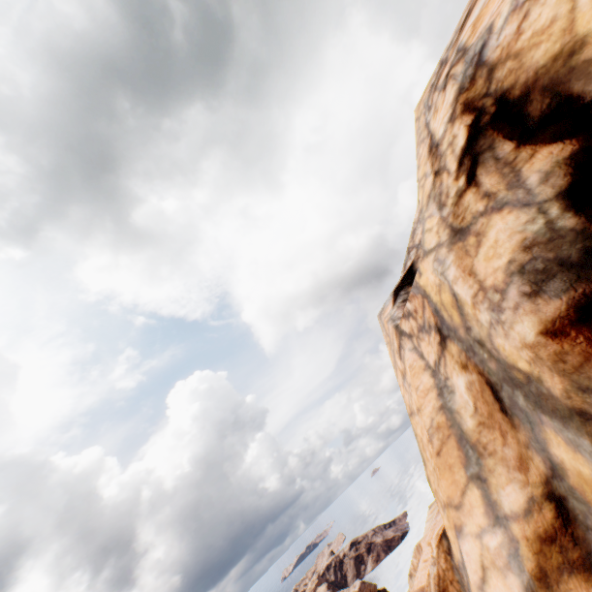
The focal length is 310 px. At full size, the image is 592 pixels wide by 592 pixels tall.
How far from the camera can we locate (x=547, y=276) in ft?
7.99

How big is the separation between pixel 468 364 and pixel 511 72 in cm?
321

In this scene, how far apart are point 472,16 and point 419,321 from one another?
430 centimetres

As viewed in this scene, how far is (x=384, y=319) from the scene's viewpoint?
721cm

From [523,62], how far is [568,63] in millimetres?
538

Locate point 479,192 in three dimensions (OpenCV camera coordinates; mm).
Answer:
(1998, -1110, 3238)

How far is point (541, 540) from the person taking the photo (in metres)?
2.58

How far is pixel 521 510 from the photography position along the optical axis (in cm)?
279

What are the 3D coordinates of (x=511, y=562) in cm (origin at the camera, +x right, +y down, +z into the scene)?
(198, 240, 277)

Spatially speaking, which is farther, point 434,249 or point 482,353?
point 434,249

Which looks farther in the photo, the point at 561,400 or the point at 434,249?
the point at 434,249

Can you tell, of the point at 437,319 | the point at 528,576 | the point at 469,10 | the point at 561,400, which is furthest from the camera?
the point at 469,10

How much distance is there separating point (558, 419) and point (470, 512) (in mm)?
1692

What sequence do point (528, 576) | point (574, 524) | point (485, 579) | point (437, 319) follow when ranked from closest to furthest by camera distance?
1. point (574, 524)
2. point (528, 576)
3. point (485, 579)
4. point (437, 319)

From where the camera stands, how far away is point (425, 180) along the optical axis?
4.55 m

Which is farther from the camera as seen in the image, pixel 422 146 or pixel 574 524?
pixel 422 146

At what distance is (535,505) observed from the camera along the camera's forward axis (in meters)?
2.69

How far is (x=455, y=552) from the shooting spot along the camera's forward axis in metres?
4.17

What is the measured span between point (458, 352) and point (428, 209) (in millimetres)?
1923

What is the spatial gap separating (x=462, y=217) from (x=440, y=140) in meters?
1.41

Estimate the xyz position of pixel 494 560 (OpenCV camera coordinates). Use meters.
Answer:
(1.93, 2.51, 2.92)

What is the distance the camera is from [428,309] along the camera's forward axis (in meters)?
4.23

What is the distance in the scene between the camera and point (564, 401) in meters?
2.20
